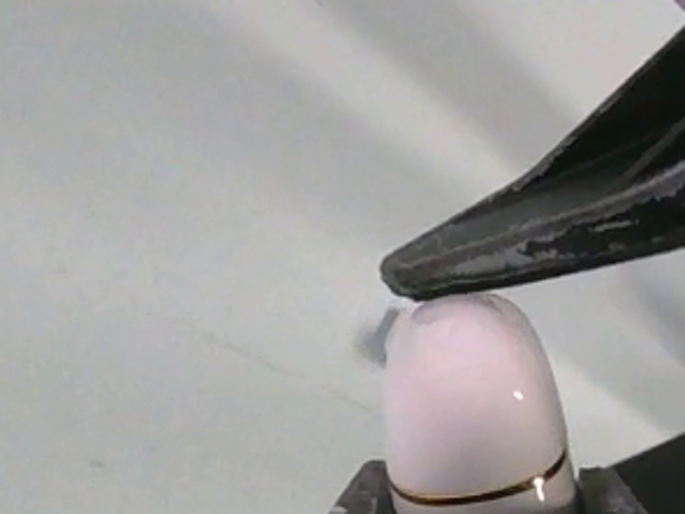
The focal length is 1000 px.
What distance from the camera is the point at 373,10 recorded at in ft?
1.797

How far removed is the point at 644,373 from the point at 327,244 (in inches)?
7.77

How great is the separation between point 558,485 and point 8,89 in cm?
35.6

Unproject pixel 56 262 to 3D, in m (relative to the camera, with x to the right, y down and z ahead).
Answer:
(-0.105, 0.003, 0.399)

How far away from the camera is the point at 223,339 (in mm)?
417

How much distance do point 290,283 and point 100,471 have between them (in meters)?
0.118

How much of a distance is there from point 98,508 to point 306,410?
0.309 ft

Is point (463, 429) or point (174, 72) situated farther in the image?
point (174, 72)

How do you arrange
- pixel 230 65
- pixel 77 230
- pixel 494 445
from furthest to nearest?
pixel 230 65, pixel 77 230, pixel 494 445

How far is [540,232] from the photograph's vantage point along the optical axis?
13.7 centimetres

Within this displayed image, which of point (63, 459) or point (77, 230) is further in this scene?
point (77, 230)

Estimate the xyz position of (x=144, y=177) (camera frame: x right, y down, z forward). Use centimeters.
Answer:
(-7.9, -3.2, 43.4)

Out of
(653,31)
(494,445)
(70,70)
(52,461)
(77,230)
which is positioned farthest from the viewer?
(653,31)

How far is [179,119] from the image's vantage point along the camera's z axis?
1.494 ft

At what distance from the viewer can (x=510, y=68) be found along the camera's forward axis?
583 mm

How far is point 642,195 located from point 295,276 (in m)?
0.322

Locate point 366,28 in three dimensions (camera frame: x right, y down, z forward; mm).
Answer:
(15, -118, 539)

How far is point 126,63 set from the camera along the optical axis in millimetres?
455

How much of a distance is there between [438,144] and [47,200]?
204 millimetres

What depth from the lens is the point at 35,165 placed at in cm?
41.3

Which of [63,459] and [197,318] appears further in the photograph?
[197,318]

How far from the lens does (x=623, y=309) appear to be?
54.5 centimetres

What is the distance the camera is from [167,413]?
0.392 metres
